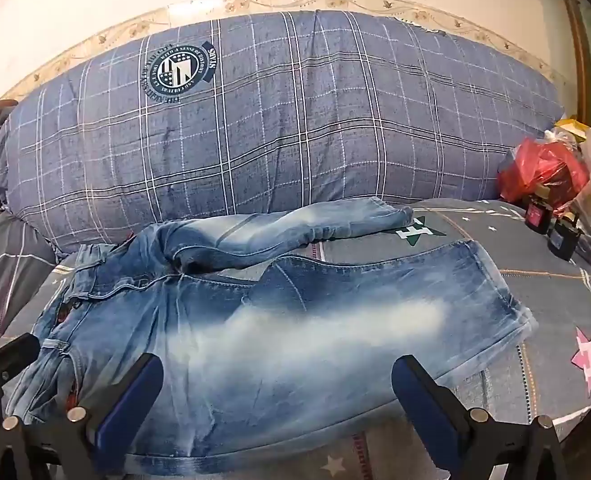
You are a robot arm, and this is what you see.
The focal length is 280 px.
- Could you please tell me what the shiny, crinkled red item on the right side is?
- It looks like a red plastic bag.
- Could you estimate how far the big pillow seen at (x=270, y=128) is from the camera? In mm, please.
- 486 millimetres.
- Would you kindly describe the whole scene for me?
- A pair of faded blue jeans is spread out on a grey patterned sheet, in front of a large blue plaid cushion or backrest. Some plastic packaging and small dark containers sit at the right, and the black and blue jaws of two grippers reach in from the bottom corners.
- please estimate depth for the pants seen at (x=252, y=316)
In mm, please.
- 237 millimetres.
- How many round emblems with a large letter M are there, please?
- Just one.
